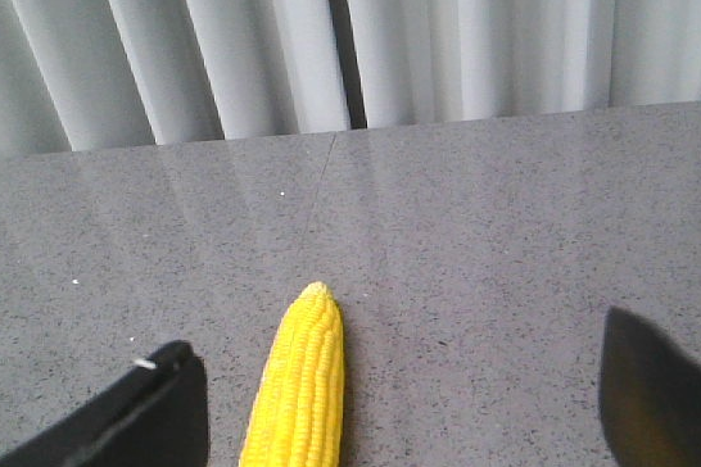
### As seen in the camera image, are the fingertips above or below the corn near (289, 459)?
In the camera image, the fingertips are above the corn near (289, 459).

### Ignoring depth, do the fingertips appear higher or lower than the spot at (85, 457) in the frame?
The fingertips are higher in the frame.

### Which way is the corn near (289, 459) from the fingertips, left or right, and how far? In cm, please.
5.7 centimeters left, roughly.

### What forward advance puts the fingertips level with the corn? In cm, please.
15.5 centimeters from the fingertips.

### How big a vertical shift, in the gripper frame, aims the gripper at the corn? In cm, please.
A correction of 15.8 centimeters down.

